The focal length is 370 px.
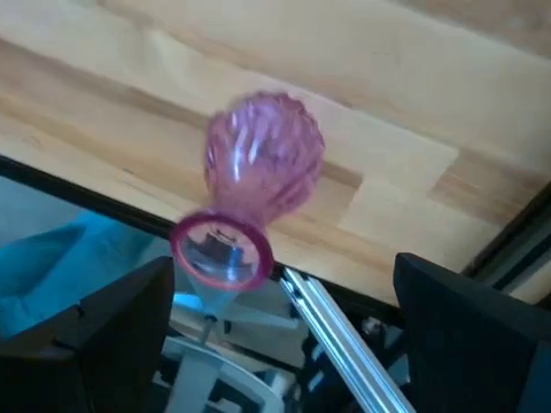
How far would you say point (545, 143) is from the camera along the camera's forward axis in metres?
0.198

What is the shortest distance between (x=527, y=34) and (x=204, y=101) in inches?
6.30

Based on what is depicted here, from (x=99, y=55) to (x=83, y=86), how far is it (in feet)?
0.084

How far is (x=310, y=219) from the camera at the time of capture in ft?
0.835

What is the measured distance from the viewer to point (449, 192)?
8.81 inches

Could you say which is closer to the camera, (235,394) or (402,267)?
(402,267)

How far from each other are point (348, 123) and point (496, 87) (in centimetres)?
7.1

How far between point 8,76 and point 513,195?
0.319 meters

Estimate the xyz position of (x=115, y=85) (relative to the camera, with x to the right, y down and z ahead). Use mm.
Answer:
(-98, -74, 221)

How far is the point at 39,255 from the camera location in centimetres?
62.8

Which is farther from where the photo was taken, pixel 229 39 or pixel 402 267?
pixel 229 39

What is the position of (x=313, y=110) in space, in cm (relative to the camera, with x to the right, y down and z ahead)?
(2.1, -5.3, 20.9)

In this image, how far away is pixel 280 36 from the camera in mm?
188

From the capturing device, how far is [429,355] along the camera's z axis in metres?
0.090

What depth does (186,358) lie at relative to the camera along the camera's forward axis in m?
0.993

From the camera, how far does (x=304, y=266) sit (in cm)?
28.2

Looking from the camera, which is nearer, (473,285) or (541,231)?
(473,285)

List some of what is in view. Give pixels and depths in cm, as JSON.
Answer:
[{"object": "pink vase", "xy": [260, 172], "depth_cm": 15.4}]
